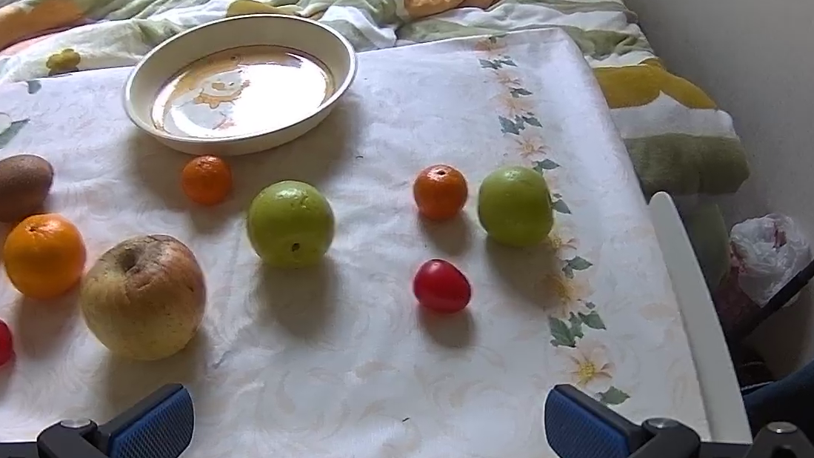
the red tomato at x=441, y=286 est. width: 3.4cm
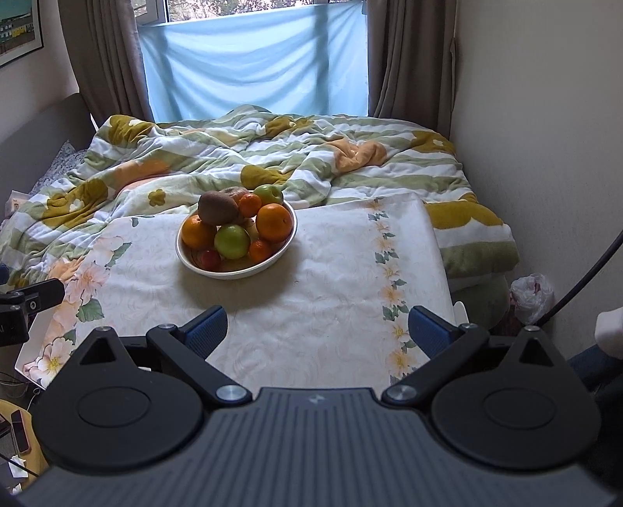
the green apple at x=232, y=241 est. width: 5.3cm
